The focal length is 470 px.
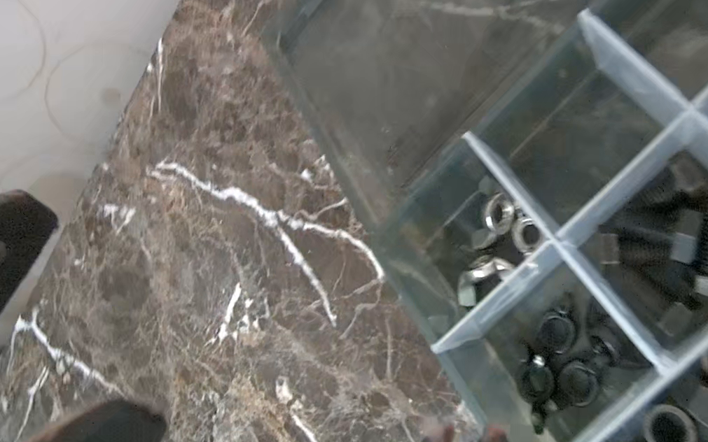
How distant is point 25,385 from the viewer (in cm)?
50.7

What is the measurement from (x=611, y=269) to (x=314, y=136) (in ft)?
0.723

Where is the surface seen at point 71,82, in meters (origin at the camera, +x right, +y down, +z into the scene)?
(-0.259, -0.126, 0.517)

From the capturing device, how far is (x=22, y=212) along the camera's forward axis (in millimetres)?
178

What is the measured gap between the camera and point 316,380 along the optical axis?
1.045ft

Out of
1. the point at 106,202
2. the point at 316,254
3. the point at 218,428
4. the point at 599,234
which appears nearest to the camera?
the point at 599,234

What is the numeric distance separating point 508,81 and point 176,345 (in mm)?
305

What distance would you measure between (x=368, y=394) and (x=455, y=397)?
0.058 meters

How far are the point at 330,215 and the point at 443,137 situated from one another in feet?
0.309

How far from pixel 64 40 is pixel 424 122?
37.3 cm

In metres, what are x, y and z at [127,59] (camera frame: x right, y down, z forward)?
(-0.220, -0.155, 0.534)

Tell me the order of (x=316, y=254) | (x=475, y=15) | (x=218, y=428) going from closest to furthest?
(x=475, y=15) → (x=316, y=254) → (x=218, y=428)

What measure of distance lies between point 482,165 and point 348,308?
0.124 metres

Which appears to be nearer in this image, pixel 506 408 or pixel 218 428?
pixel 506 408

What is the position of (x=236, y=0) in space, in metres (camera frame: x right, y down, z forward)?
(-0.094, -0.175, 0.422)

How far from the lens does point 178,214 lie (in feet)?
1.391

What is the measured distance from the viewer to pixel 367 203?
0.312 meters

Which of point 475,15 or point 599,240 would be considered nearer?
point 599,240

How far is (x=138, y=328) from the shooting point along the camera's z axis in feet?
1.411

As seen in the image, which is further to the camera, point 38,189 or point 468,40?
point 38,189

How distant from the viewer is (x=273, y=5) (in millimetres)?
396

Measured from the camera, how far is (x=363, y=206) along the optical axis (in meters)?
0.283

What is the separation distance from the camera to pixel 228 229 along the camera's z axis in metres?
0.386
